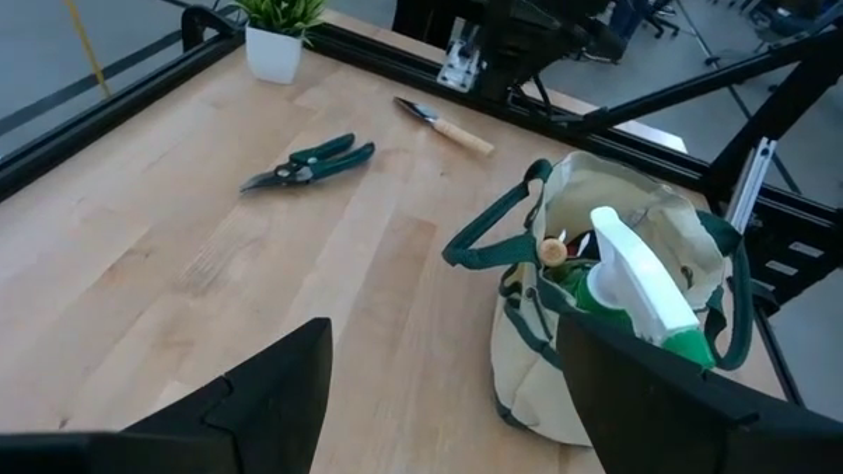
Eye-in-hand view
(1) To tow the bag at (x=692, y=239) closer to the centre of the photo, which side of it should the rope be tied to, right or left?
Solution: left
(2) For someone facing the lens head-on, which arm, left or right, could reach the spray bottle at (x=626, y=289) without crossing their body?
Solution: left
